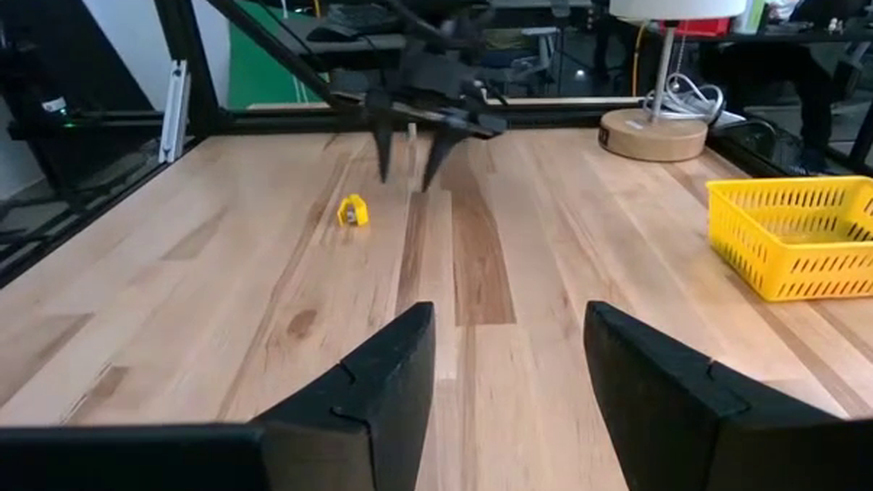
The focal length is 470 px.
The off-center distance of the yellow basket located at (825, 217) from the gripper centerline is 312 millimeters to the right.
Depth-wise, along the approach, the yellow basket lies in front of the fingers by 311 millimeters.
